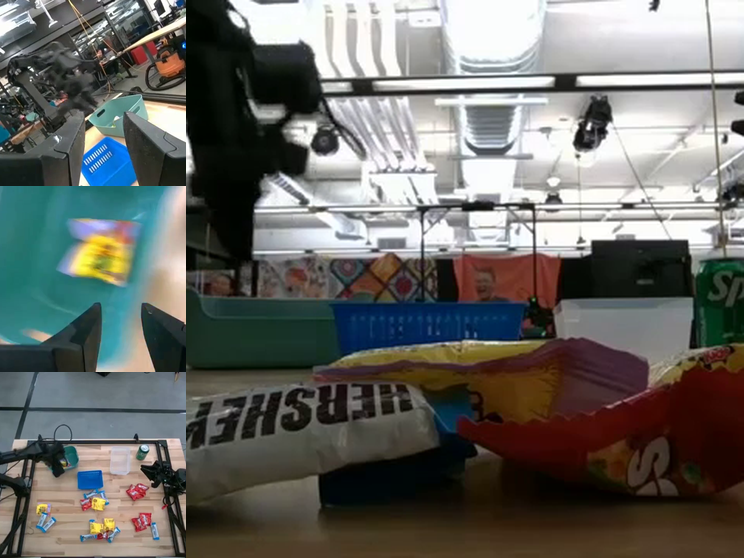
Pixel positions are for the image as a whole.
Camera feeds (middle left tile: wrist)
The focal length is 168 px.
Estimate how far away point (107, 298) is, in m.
0.214
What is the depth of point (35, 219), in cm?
19.8
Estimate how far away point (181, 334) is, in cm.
6.5
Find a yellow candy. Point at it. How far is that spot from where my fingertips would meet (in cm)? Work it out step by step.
Where the fingertips would meet: pixel (122, 309), depth ≈ 11.0 cm
Yellow candy: pixel (101, 251), depth ≈ 18.9 cm
Forward = object depth - fingertip depth = 18.9 - 11.0 = 7.9 cm
Right of the fingertips ≈ -1.7 cm
Down from the fingertips ≈ -5.2 cm
Straight-line distance = sqrt(forward^2 + right^2 + down^2) = sqrt(7.9^2 + (-1.7)^2 + (-5.2)^2) = 9.6 cm
